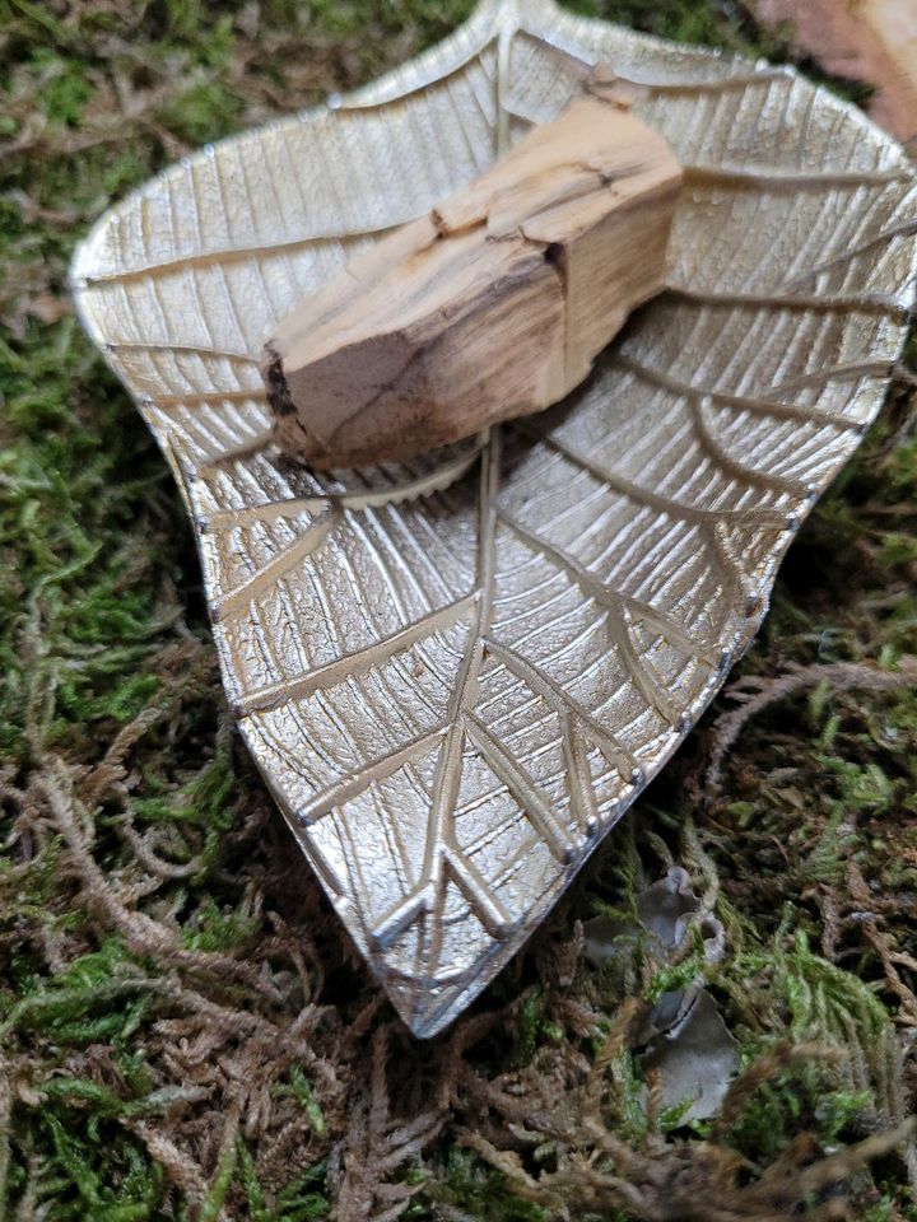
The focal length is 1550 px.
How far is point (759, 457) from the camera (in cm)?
18.4
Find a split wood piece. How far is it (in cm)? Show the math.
Position in the image: (480, 297)
Edges: (282, 446), (668, 152)
Size in pixels = sqrt((668 - 282)^2 + (446 - 152)^2) = 485 px
Real size: about 5.8 cm
Distance = focal length * real size / size in pixels = 1550 * 5.8 / 485 = 18.5 cm
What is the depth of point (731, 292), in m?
0.202
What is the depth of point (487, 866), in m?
0.158
